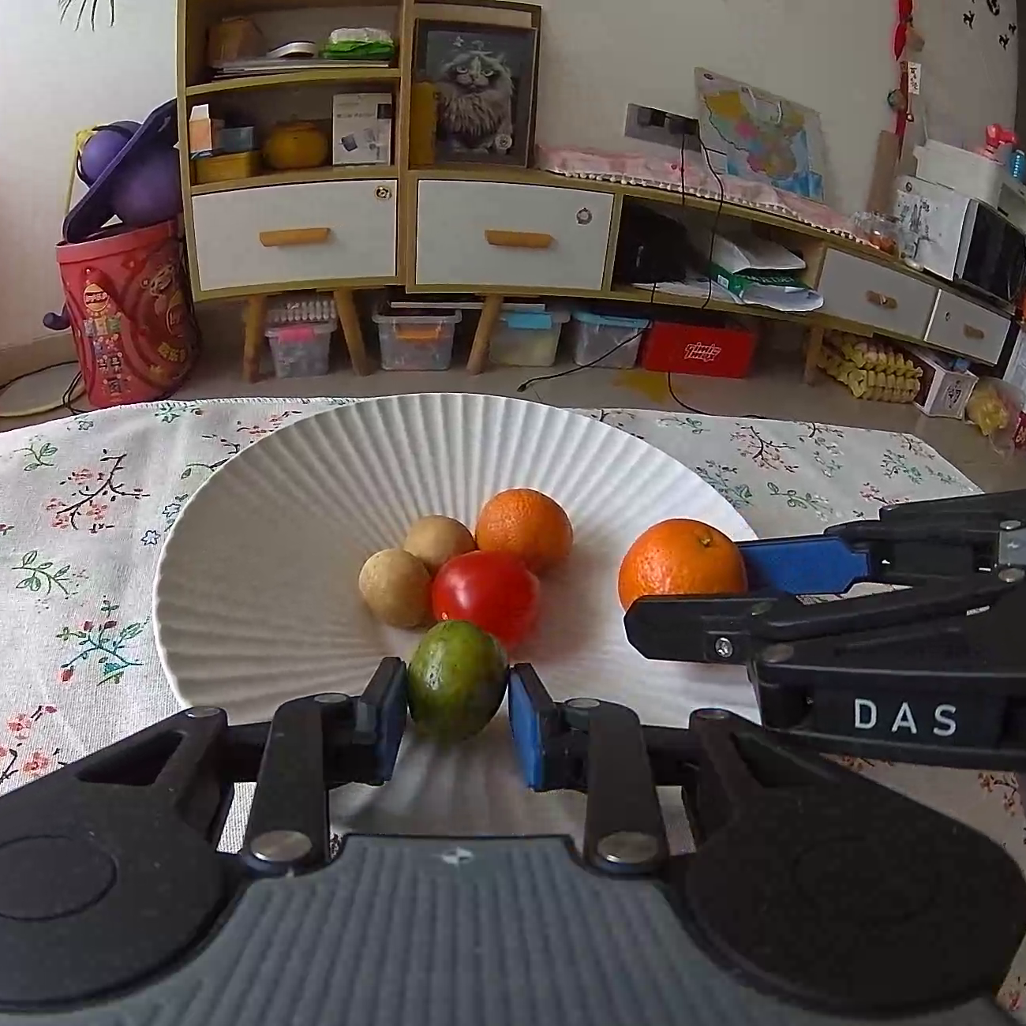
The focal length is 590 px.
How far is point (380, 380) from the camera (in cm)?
108.3
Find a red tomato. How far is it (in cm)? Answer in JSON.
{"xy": [487, 594], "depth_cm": 18.2}
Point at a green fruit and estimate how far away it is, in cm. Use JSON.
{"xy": [457, 689], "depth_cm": 14.8}
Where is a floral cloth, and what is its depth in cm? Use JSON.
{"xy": [1, 553], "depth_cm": 21.2}
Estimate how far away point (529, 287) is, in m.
1.002
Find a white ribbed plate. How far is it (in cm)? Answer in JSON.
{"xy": [333, 474], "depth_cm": 23.1}
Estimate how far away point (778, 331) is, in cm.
124.2
